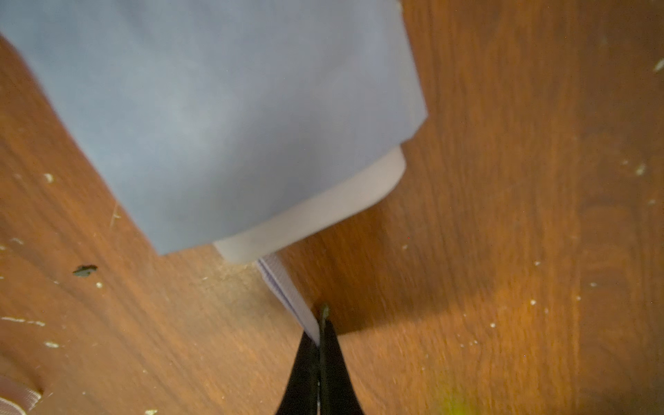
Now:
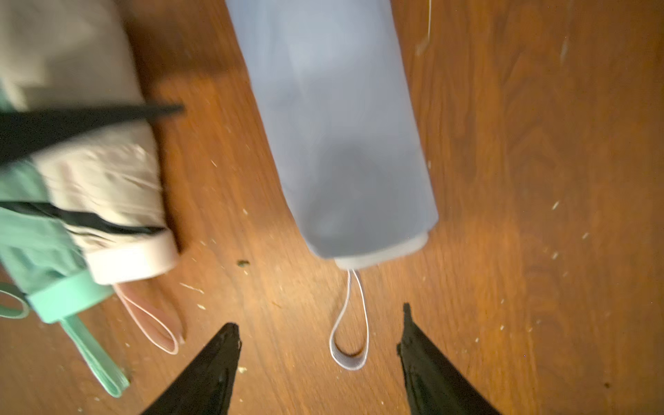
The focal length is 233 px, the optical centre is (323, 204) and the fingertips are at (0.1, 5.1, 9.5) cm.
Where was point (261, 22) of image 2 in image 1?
out of view
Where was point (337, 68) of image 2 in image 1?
out of view
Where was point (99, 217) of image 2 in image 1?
out of view
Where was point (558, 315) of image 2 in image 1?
[626, 270]
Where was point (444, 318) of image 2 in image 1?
[441, 303]
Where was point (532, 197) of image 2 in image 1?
[615, 56]
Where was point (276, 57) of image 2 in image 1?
out of view
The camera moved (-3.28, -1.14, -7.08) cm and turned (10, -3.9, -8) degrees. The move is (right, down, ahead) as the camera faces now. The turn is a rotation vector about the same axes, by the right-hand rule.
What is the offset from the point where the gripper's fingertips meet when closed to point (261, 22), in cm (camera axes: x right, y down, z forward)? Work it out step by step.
Same point in image 1: out of view, so can't triangulate
Depth by eye ≈ 12.6 cm
Right of the camera ≈ -3.3 cm
Down from the camera ≈ -9.2 cm
From the fingertips = (right, down, depth) - fingertips = (-3.3, -9.2, 12.6) - (0.1, 5.1, 9.5) = (-3.4, -14.3, 3.1) cm
Is that point where the fingertips would close? no
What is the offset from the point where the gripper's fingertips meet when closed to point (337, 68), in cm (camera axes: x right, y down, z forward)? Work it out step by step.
Same point in image 1: out of view, so can't triangulate
Depth by eye ≈ 12.4 cm
Right of the camera ≈ 0.8 cm
Down from the camera ≈ -6.7 cm
From the fingertips = (right, down, depth) - fingertips = (0.8, -6.7, 12.4) - (0.1, 5.1, 9.5) = (0.7, -11.8, 2.9) cm
Is that point where the fingertips would close? no
